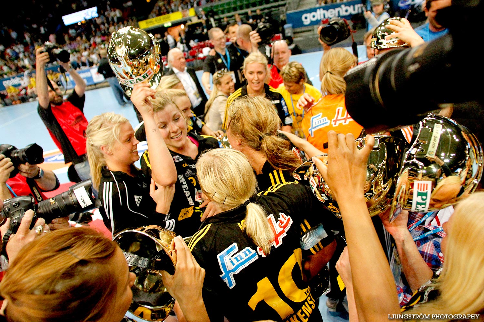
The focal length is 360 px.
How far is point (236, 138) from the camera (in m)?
1.572
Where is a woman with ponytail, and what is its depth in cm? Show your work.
Location: (122, 176)
Edges: (97, 115), (144, 224)
Span in pixels = √((144 - 97)² + (224 - 115)²) = 119 px
True span ≈ 52.3 cm
Depth = focal length · true span / span in pixels = 360 · 52.3 / 119 = 158.2 cm
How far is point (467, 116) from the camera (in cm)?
142.1
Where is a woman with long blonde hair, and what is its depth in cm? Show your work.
Location: (172, 155)
Edges: (146, 83), (193, 232)
Span in pixels = √((193 - 146)² + (232 - 83)²) = 156 px
True span ≈ 74.6 cm
Depth = focal length · true span / span in pixels = 360 · 74.6 / 156 = 172.2 cm
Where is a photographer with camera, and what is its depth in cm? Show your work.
Location: (63, 112)
Edges: (44, 47), (83, 179)
Span in pixels = √((83 - 44)² + (179 - 47)²) = 138 px
True span ≈ 105.8 cm
Depth = focal length · true span / span in pixels = 360 · 105.8 / 138 = 276.0 cm
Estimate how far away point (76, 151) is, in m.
2.821
